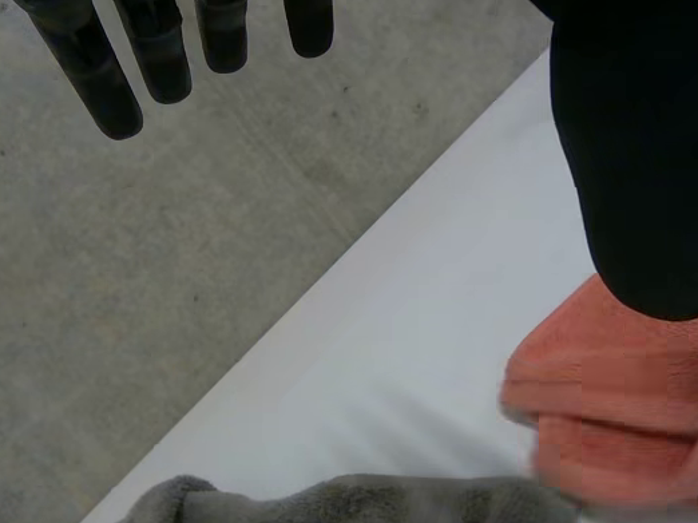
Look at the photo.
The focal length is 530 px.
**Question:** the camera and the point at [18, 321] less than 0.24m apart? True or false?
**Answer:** false

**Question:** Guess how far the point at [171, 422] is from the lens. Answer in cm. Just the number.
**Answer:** 67.0

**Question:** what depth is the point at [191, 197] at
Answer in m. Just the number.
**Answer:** 0.657

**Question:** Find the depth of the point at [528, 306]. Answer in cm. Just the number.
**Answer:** 38.0

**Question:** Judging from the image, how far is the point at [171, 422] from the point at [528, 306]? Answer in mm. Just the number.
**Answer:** 493

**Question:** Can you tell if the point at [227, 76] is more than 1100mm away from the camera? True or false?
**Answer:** false

